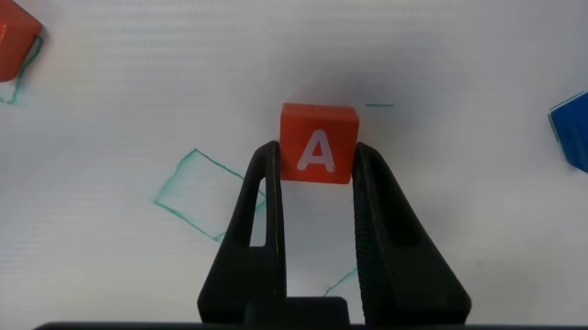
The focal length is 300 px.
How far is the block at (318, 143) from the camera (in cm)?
12.5
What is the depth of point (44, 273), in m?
0.173
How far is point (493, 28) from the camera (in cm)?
10.9
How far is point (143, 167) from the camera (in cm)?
13.9
